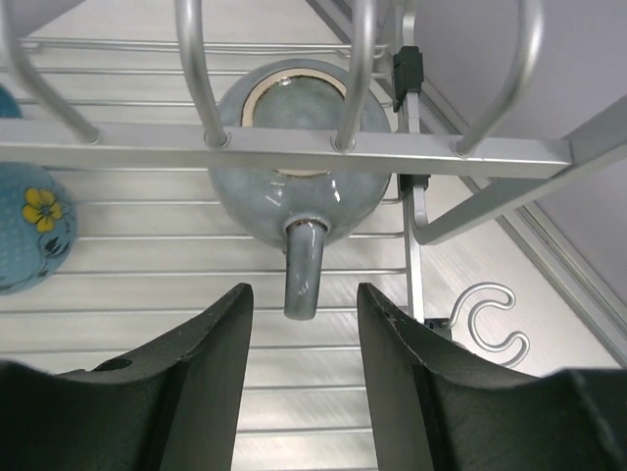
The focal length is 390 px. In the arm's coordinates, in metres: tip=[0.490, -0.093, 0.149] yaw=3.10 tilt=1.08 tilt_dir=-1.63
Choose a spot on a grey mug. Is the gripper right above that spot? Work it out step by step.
Grey mug: at (284, 201)
Going straight down, the gripper lands at: (303, 295)
Gap right in the picture ≈ -0.009 m
Gap up in the picture ≈ 0.040 m
Picture right, in the arm's axes = (cos(yaw), sin(yaw)) = (cos(3.10), sin(3.10)) = (-0.999, 0.042)
Picture up, in the arm's axes = (-sin(yaw), cos(yaw)) = (-0.042, -0.999)
Move = gap right × picture right + gap up × picture up = -0.009 × (-0.999, 0.042) + 0.040 × (-0.042, -0.999) = (0.007, -0.040) m
Goal = tip + move = (0.490, -0.093) + (0.007, -0.040) = (0.497, -0.133) m
Distance to move = √(0.007² + (-0.040)²) = 0.041 m
Lined up (within 0.02 m)? 0.041 ≥ 0.02, so no
